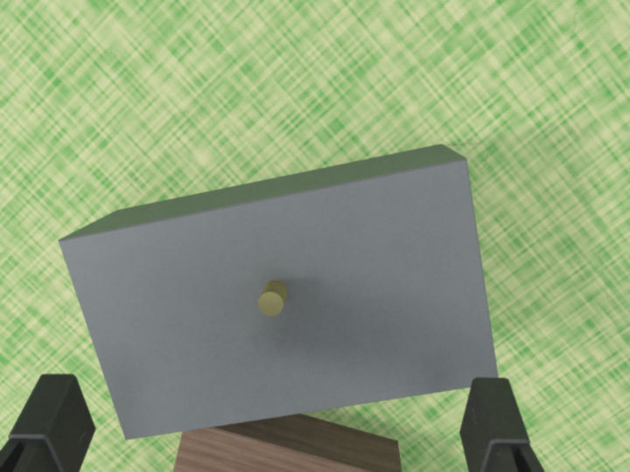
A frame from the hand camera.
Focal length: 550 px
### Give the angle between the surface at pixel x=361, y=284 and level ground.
0°

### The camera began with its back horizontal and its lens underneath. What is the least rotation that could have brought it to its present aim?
15°

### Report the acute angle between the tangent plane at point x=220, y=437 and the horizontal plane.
0°

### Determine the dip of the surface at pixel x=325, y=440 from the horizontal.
90°

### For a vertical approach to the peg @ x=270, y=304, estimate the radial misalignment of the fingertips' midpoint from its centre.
0.5 inches

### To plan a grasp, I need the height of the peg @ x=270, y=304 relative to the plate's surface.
0.4 inches

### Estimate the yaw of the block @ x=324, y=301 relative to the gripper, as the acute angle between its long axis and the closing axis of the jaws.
12°

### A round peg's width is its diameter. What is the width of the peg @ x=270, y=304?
0.3 inches

